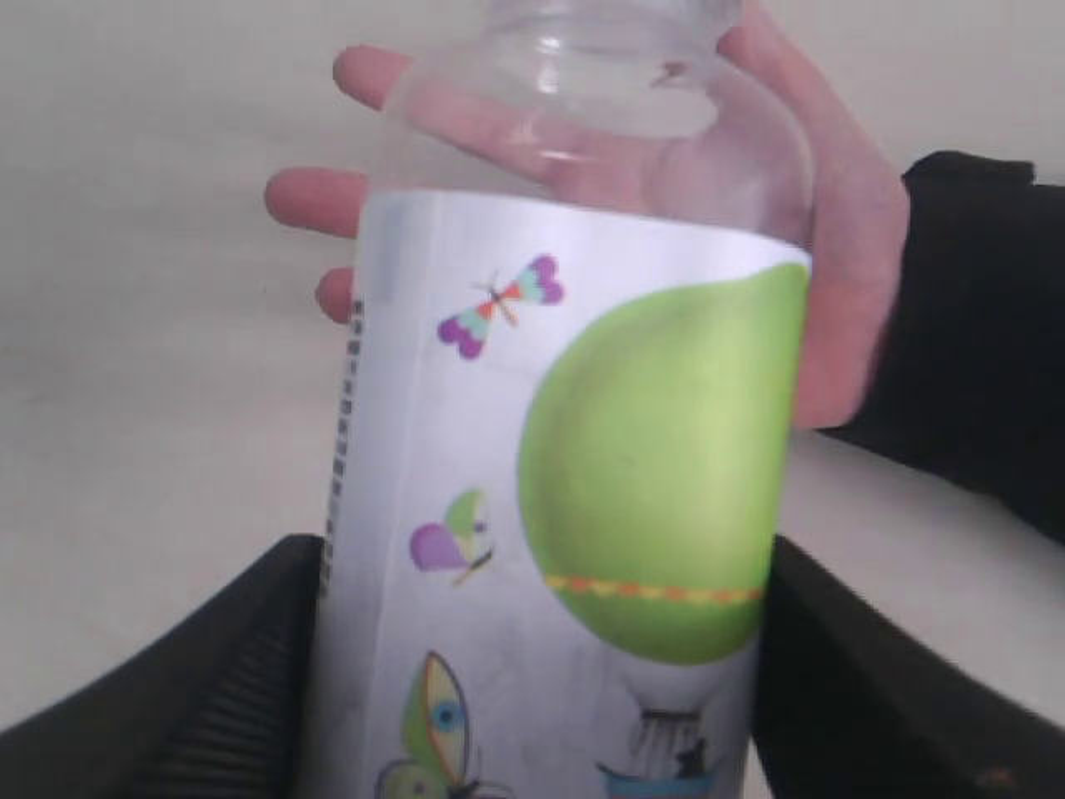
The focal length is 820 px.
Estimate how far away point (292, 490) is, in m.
0.291
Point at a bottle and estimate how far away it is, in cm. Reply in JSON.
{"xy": [583, 265], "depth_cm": 8.5}
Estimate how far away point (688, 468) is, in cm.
8.6
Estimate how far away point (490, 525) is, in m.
0.085
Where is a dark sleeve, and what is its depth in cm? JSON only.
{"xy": [962, 406], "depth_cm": 20.6}
